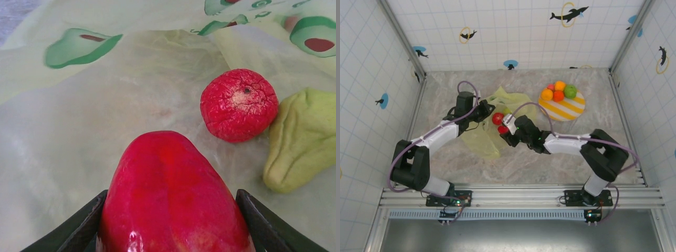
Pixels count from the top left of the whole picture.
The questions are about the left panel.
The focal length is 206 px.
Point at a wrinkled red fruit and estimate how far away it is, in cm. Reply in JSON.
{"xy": [239, 105], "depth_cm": 15.9}
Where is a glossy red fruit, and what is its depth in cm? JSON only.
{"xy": [168, 173], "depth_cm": 8.0}
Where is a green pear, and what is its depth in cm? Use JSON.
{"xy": [302, 139], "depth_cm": 16.3}
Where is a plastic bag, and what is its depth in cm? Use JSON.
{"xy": [94, 131], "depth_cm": 21.5}
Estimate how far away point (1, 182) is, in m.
0.190
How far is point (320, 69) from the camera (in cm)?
25.2
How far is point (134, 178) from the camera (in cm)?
7.8
